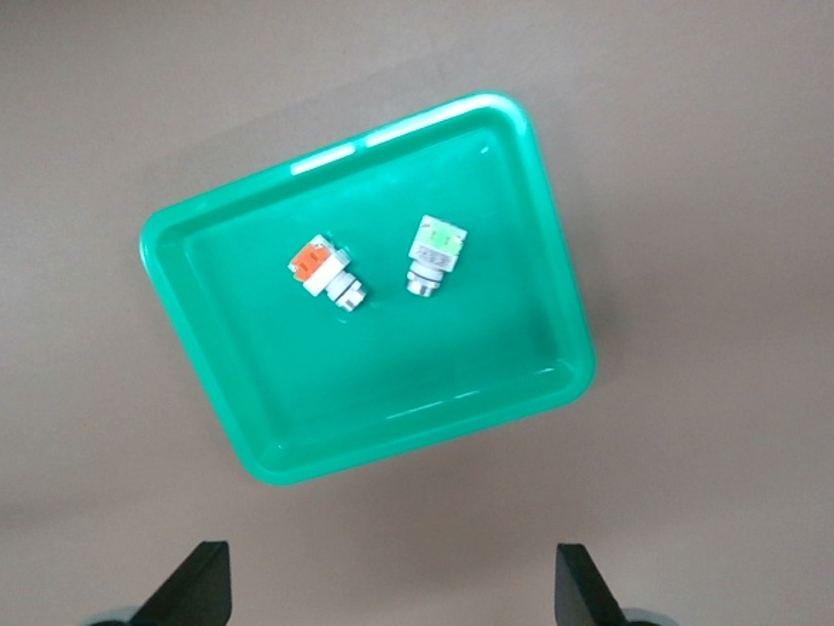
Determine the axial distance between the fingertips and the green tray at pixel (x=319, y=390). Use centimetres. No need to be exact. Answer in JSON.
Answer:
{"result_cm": 35}
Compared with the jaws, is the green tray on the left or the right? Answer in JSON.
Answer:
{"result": "left"}
